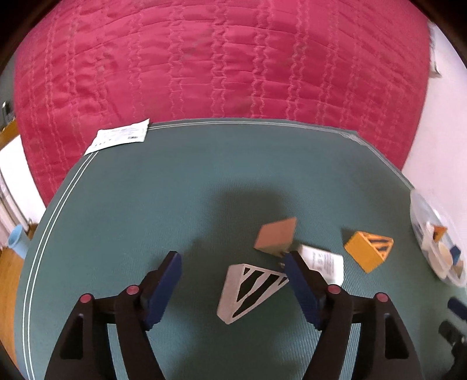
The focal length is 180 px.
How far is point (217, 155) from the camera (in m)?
0.277
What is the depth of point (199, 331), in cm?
10.8
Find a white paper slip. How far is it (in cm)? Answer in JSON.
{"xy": [118, 139], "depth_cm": 30.4}
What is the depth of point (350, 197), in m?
0.230
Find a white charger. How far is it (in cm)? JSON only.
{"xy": [322, 262], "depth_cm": 13.1}
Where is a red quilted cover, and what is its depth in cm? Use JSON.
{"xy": [219, 58], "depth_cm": 31.2}
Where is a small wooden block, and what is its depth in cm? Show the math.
Location: (276, 235)
Opposite edges: (269, 254), (280, 220)
Apparent size = sqrt((280 - 269)**2 + (254 - 220)**2) = 36 px
Physical size ~ 3.4 cm
Distance from the camera = focal length * physical size / apparent size = 180 * 3.4 / 36 = 17.0 cm
